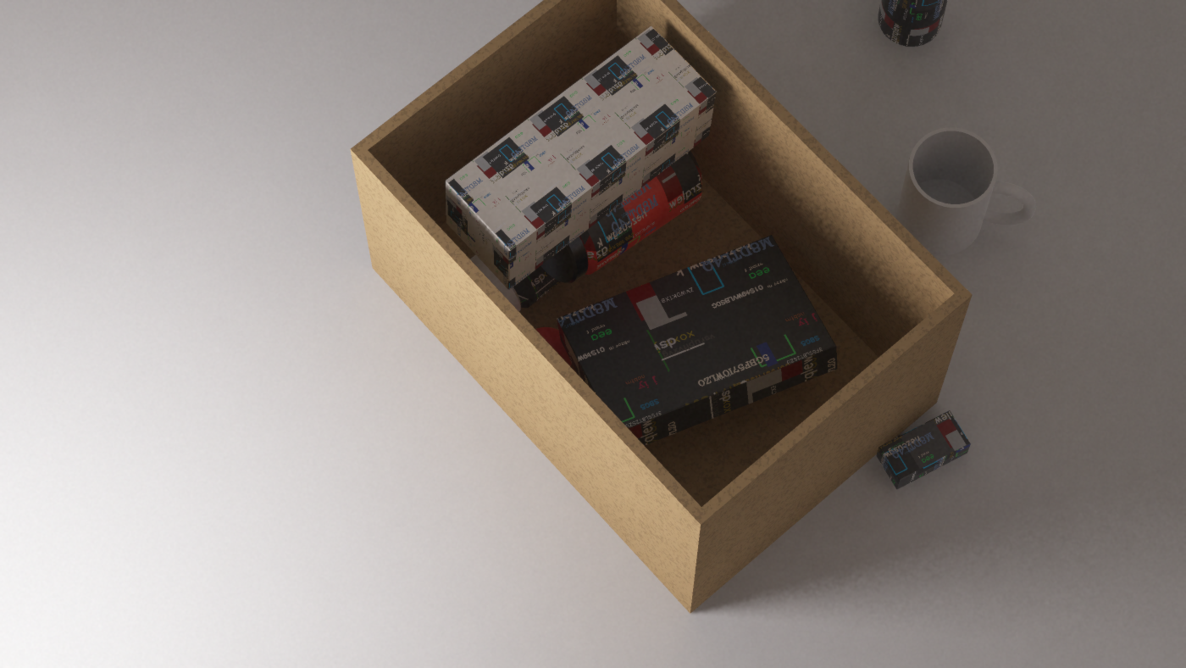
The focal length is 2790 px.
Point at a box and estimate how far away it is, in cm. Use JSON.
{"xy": [579, 157], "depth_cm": 203.3}
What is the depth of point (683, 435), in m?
2.17
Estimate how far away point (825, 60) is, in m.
2.30
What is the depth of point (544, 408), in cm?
206.5
